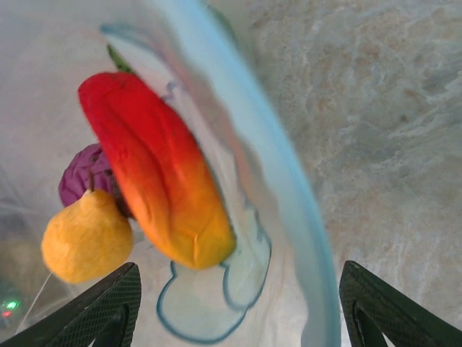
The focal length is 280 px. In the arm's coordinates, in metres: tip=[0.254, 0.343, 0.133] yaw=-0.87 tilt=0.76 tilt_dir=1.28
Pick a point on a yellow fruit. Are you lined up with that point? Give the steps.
Yellow fruit: pixel (87, 241)
Where the gripper would land if lowered straight down: (318, 247)
Offset right in the image ≈ -0.116 m
Offset up in the image ≈ 0.007 m
Image right, in the arm's axes = (cos(yaw), sin(yaw)) = (cos(-0.87), sin(-0.87)) = (0.645, -0.764)
Image up, in the arm's axes = (-sin(yaw), cos(yaw)) = (0.764, 0.645)
Move = offset right × image right + offset up × image up = -0.116 × (0.645, -0.764) + 0.007 × (0.764, 0.645) = (-0.069, 0.093) m
New position = tip + move = (0.254, 0.343) + (-0.069, 0.093) = (0.185, 0.436) m
Length of the move = √((-0.069)² + 0.093²) = 0.116 m
Lined up (within 0.02 m)? 0.116 ≥ 0.02, so no
